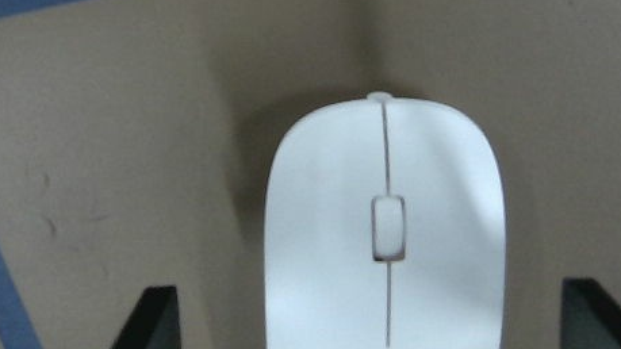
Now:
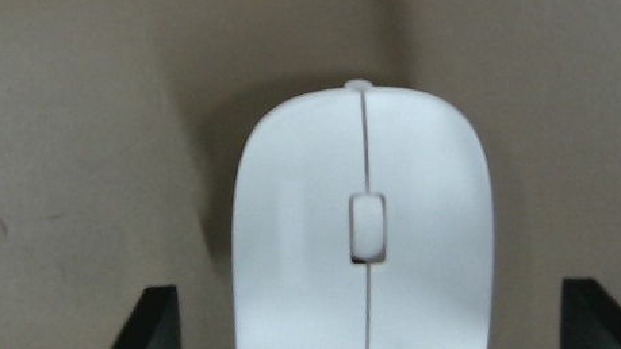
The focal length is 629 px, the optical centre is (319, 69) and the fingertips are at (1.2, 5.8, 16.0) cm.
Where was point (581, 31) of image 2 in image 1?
[585, 48]
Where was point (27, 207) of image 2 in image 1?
[75, 209]
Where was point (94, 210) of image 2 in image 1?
[135, 212]
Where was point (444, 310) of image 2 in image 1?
[459, 305]
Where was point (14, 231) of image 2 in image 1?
[62, 232]
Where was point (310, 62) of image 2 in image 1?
[336, 76]
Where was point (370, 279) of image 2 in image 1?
[390, 276]
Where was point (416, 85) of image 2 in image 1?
[432, 97]
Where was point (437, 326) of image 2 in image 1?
[453, 320]
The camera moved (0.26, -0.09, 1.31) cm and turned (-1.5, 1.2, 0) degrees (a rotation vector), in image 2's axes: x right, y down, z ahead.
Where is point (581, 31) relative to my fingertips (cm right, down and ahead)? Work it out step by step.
Match in image 1: (585, 48)
Lens distortion: small
Corrected for the turn = (585, 48) rotated by (1.5, -1.2, 0) degrees = (570, 32)
Disparity in x = 570 - 581 = -11 px
Pixels from centre = 570 - 319 = 251 px
Depth = (focal length × move right - pixels from centre × move ahead) / disparity = (629 × 0.26 - 251 × 1.31) / (-11) = (163.54 - 328.81) / (-11) = -165.27 / (-11) = 15.0 cm
Right of the camera = (x - centre x) × depth / focal length = (581 - 319) × 15.0 / 629 = 6.2 cm
Down from the camera = (y - centre y) × depth / focal length = (31 - 69) × 15.0 / 629 = -0.9 cm
From the fingertips = (right, down, depth) - fingertips = (6.2, -0.9, 15.0) - (1.2, 5.8, 16.0) = (5.0, -6.7, -1.0) cm
If I closed now, would that point be between the fingertips? no
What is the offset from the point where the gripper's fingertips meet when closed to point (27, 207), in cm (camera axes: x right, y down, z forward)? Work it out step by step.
Match in image 1: (75, 209)
Lens distortion: small
Corrected for the turn = (75, 209) rotated by (1.5, -1.2, 0) degrees = (61, 193)
Disparity in x = 61 - 27 = 34 px
Pixels from centre = 61 - 319 = -258 px
Depth = (focal length × move right - pixels from centre × move ahead) / disparity = (629 × 0.26 - (-258) × 1.31) / 34 = (163.54 - (-337.98)) / 34 = 501.52 / 34 = 14.8 cm
Right of the camera = (x - centre x) × depth / focal length = (27 - 319) × 14.8 / 629 = -6.9 cm
Down from the camera = (y - centre y) × depth / focal length = (207 - 69) × 14.8 / 629 = 3.2 cm
From the fingertips = (right, down, depth) - fingertips = (-6.9, 3.2, 14.8) - (1.2, 5.8, 16.0) = (-8.1, -2.6, -1.2) cm
If I closed now, would that point be between the fingertips? no
